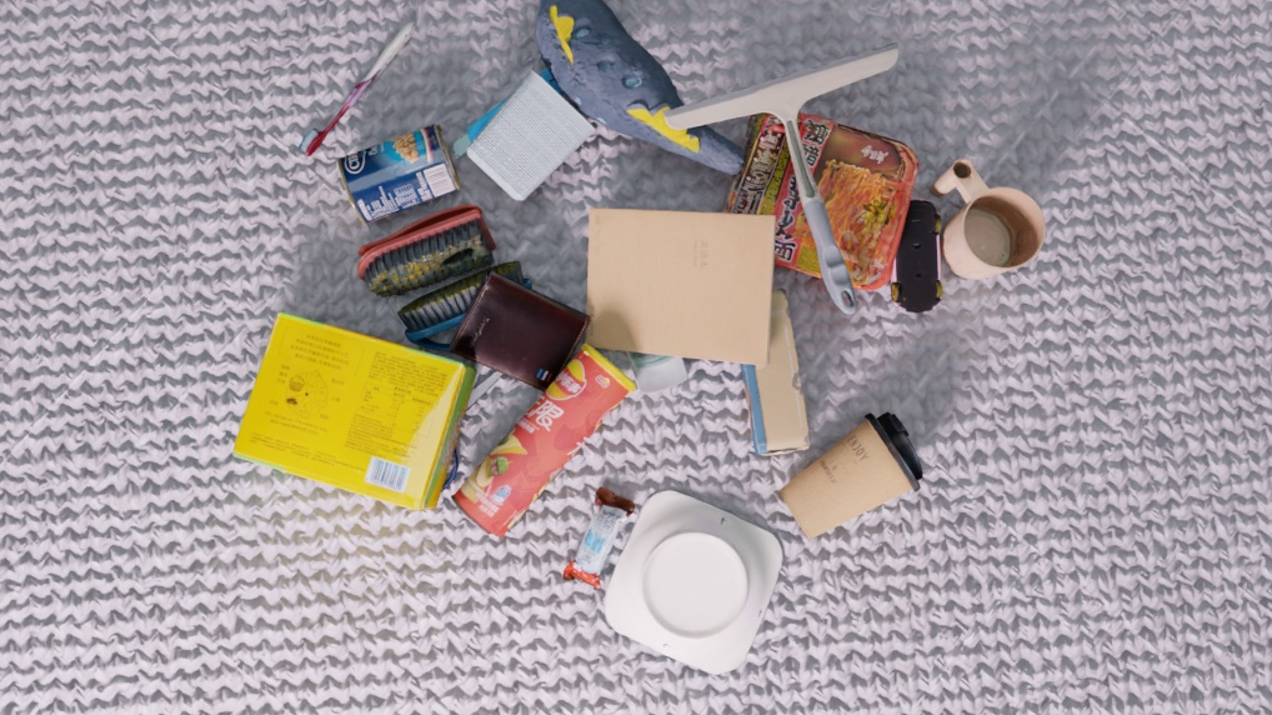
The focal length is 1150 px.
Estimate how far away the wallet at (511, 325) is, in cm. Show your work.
Edges: (467, 310), (572, 357)
Physical size ~ 12.0 cm
Apparent size = sqrt((572 - 467)**2 + (357 - 310)**2) = 115 px
Depth = focal length * physical size / apparent size = 1150 * 12.0 / 115 = 120.0 cm
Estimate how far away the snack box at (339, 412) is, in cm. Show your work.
Edges: (255, 381), (457, 442)
Physical size ~ 21.9 cm
Apparent size = sqrt((457 - 255)**2 + (442 - 381)**2) = 211 px
Depth = focal length * physical size / apparent size = 1150 * 21.9 / 211 = 119.4 cm
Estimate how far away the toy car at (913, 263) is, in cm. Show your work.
Edges: (931, 202), (912, 312)
Physical size ~ 11.9 cm
Apparent size = sqrt((931 - 912)**2 + (312 - 202)**2) = 112 px
Depth = focal length * physical size / apparent size = 1150 * 11.9 / 112 = 122.2 cm
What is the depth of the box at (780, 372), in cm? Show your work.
Edges: (773, 290), (795, 450)
Physical size ~ 16.8 cm
Apparent size = sqrt((795 - 773)**2 + (450 - 290)**2) = 162 px
Depth = focal length * physical size / apparent size = 1150 * 16.8 / 162 = 119.3 cm
